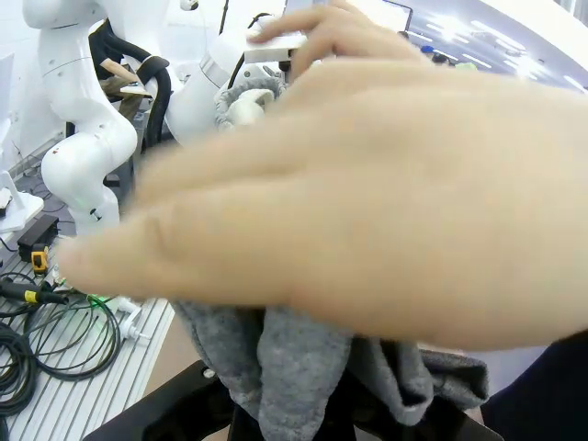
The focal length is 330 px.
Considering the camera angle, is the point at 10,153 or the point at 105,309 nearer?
the point at 105,309

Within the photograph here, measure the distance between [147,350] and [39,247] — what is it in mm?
416

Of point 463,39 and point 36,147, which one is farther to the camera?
point 463,39

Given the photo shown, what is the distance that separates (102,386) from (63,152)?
44.7 cm

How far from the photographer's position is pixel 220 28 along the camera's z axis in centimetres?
208.8

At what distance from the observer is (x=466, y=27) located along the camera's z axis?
4147 mm

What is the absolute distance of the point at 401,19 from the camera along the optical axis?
11.642ft

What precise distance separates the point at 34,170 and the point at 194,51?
6.228 feet

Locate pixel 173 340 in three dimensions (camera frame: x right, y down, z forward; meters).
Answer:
(-0.205, 0.188, 0.517)

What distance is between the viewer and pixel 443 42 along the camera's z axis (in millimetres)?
4380

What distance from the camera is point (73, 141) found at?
49.8 cm

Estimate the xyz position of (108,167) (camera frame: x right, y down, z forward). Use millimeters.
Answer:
(-366, -120, 581)

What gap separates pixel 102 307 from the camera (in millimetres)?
661

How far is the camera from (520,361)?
1736mm

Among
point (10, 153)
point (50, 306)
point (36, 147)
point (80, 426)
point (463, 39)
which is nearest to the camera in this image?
point (80, 426)

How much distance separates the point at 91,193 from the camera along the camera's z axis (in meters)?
0.56

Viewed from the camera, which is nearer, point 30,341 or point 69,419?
point 69,419

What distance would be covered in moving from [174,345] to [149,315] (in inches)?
9.40

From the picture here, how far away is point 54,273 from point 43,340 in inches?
7.01

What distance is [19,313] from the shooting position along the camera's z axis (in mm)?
553

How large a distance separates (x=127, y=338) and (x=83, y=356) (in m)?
0.11

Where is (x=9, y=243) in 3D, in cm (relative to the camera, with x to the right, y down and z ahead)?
(-81.6, 4.3, 70.5)

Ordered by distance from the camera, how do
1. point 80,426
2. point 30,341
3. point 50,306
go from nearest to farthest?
point 80,426, point 30,341, point 50,306
